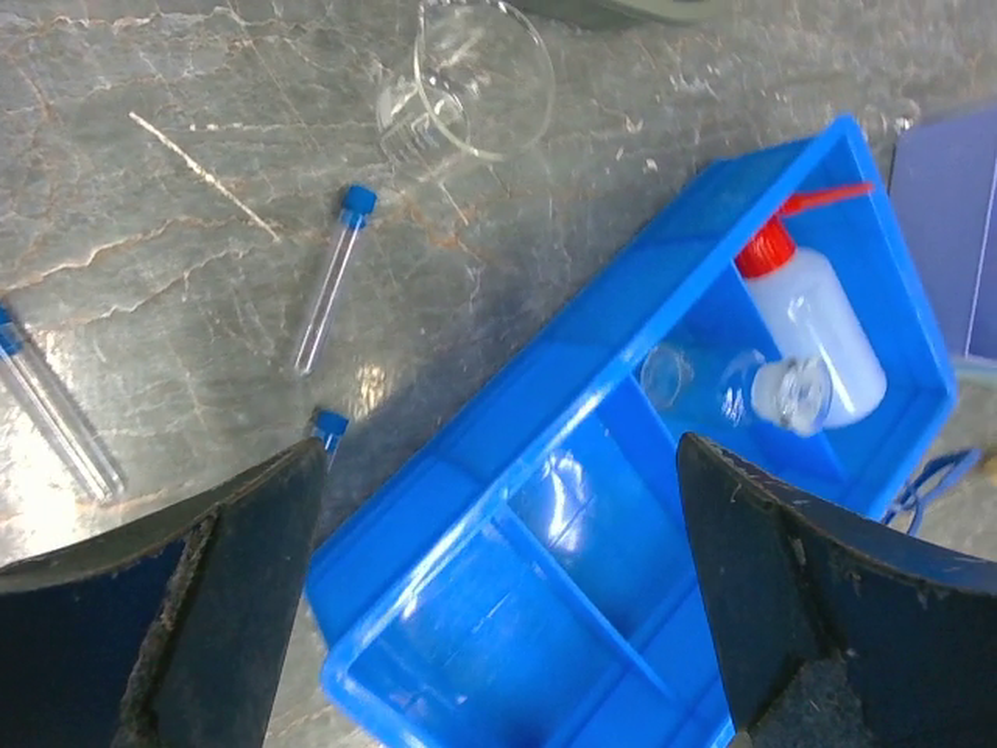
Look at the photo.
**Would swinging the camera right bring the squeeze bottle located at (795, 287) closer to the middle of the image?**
yes

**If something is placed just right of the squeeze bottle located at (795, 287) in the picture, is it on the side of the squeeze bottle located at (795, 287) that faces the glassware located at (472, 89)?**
no

